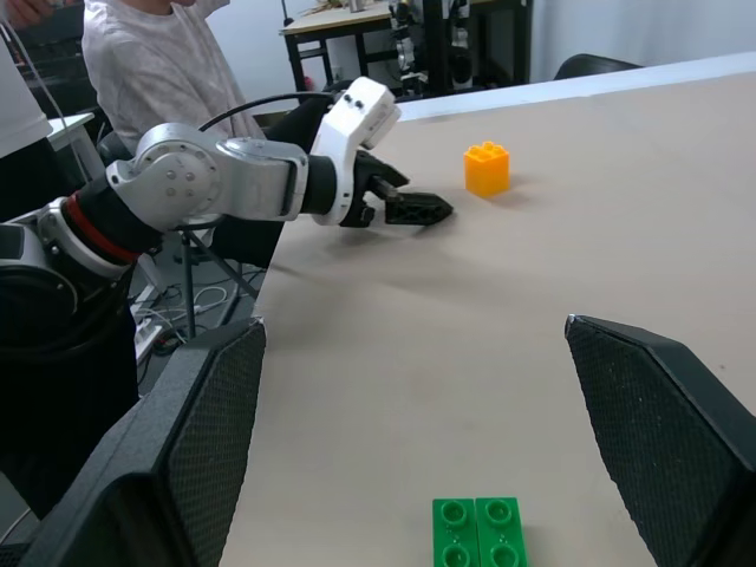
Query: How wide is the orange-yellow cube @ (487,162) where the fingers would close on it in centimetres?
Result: approx. 4.4cm
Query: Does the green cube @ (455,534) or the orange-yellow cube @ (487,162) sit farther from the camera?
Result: the orange-yellow cube
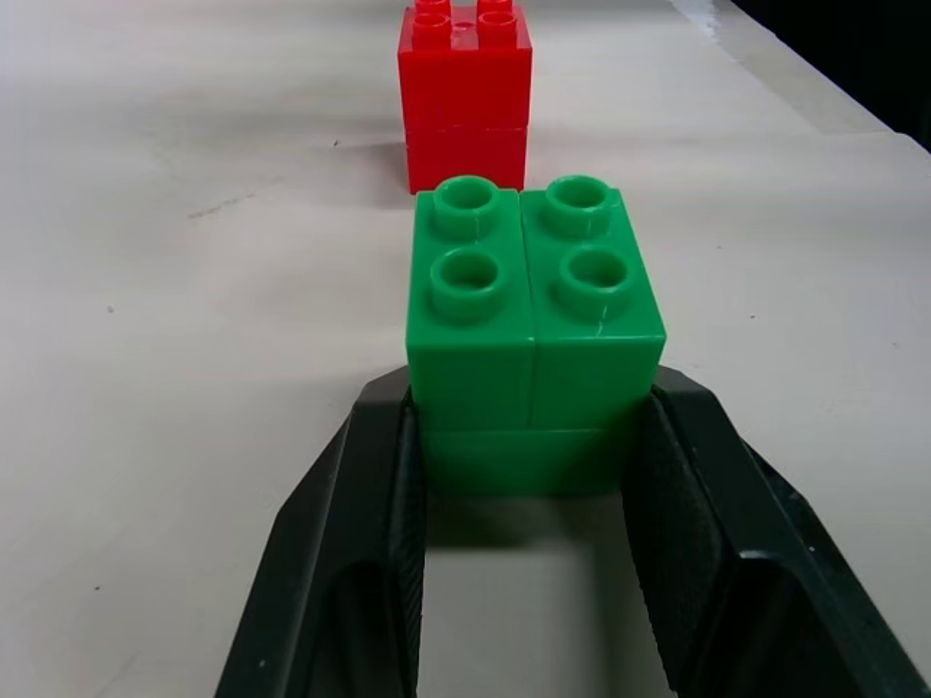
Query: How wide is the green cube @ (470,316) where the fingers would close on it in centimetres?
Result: approx. 1.6cm
